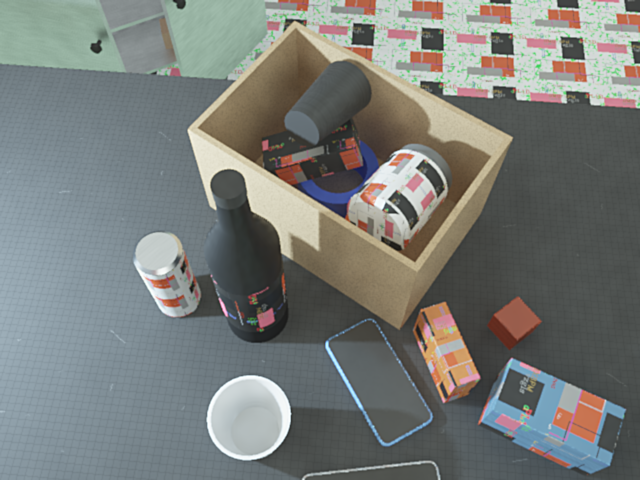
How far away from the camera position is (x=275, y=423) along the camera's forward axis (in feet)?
2.500

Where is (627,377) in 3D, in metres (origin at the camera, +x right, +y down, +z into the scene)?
(0.362, 0.162, 0.790)

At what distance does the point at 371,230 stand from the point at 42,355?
0.421 meters

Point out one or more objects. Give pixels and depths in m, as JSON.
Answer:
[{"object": "cup", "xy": [249, 417], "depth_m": 0.765}, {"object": "cube", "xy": [513, 323], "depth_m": 0.780}]

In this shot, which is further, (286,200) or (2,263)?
(2,263)

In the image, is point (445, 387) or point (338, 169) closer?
point (445, 387)

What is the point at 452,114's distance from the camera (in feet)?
2.499

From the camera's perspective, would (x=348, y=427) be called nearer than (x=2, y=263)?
Yes

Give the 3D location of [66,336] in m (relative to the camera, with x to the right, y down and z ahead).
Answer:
(-0.308, 0.117, 0.814)

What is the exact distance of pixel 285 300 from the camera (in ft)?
2.520

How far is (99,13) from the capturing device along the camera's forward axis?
4.832 feet

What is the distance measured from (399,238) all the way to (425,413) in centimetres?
20.5

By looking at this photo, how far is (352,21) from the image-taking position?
83.68 inches

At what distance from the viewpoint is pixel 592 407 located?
700 mm

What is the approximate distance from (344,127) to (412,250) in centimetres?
18.1

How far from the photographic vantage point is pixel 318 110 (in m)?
0.748

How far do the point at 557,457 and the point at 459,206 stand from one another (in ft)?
0.969

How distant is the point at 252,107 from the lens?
2.731ft
